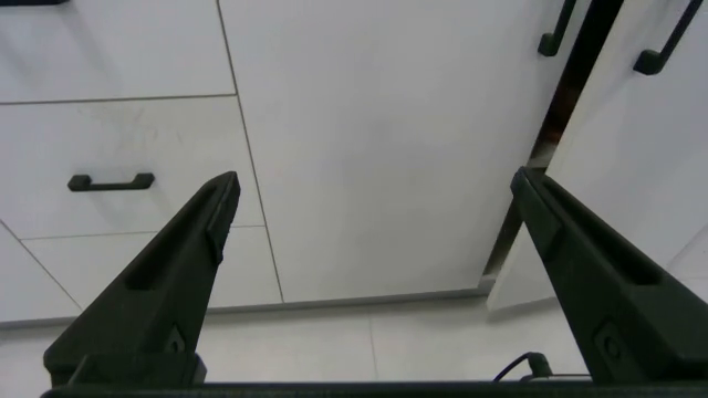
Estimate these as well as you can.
### Quick one: depth of the spot at (408, 208)? A rough figure will do.
0.55 metres

### How far from the spot at (506, 125) is the spot at (568, 54)? A rough figure will do.
0.10 metres

### How far off is the spot at (638, 207) from whoever took this picture? A rough figure will do.
0.59 metres

### How far away does the spot at (506, 125) sit from the point where this was shot? A rough figure will do.
0.47 metres

### Compute the depth of the spot at (663, 24) in camera coordinates. A rough figure will do.
0.38 metres

